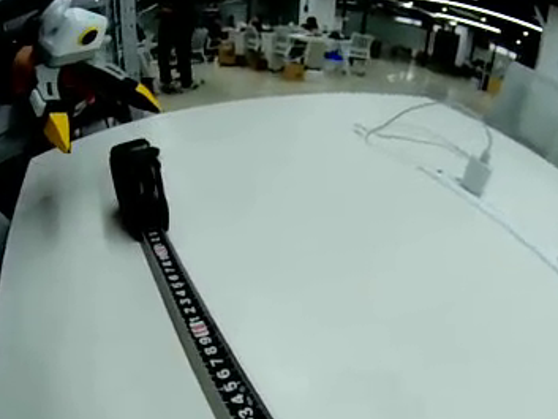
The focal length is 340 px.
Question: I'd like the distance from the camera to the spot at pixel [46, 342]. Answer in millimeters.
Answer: ~201 millimetres.

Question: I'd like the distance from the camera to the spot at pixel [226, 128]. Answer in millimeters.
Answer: ~557 millimetres.

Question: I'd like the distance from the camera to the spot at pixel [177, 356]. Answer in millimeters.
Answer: ~200 millimetres.

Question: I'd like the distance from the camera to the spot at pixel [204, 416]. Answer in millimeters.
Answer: ~165 millimetres.

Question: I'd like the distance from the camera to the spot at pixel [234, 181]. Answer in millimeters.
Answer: ~400 millimetres.

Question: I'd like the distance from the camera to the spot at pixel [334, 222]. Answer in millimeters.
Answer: ~336 millimetres.

